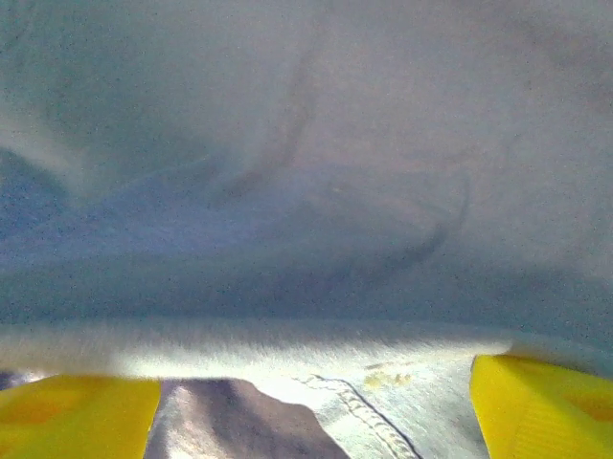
In this image, which is closer: point (397, 69) or point (215, 279)?
point (215, 279)
